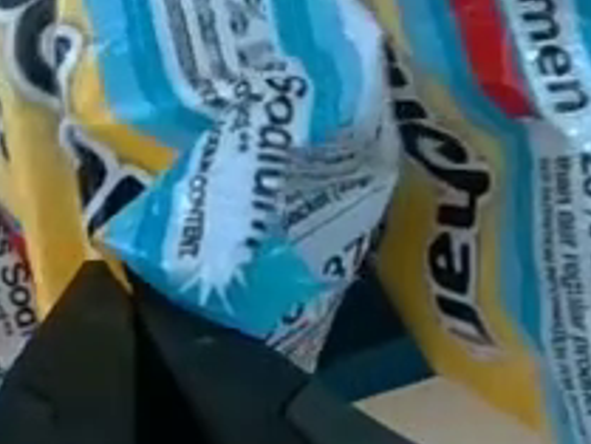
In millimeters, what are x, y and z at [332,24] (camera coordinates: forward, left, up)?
(104, -4, 22)

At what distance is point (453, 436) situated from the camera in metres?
0.24

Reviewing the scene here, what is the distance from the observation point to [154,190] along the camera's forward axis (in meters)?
0.10

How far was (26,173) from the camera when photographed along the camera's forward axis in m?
0.11

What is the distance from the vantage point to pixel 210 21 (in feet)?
0.33

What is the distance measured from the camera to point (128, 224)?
9.9 cm

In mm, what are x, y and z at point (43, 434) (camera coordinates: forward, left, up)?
(65, 18, -15)

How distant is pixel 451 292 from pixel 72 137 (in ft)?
0.19

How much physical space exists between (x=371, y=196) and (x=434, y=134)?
0.071 ft

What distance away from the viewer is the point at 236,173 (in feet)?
0.32

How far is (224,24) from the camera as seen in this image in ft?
0.33

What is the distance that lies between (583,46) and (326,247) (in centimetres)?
3.9

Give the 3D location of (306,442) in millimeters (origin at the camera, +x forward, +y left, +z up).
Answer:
(69, 0, -16)

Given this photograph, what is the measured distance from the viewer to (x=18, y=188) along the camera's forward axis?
118 mm

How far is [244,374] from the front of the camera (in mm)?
79

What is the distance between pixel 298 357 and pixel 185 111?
0.03 m

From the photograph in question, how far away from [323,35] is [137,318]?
1.47 inches
